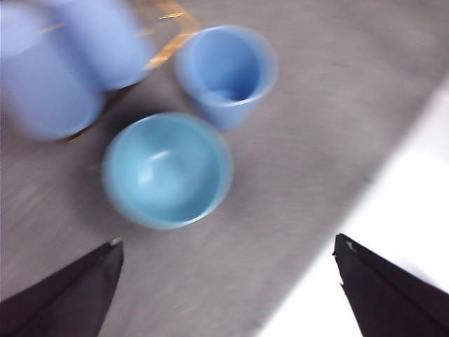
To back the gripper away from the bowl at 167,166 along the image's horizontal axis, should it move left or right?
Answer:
Right.
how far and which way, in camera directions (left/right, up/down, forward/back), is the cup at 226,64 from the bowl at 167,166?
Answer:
Right by 0.070 meters, up by 0.120 meters and forward by 0.000 meters.
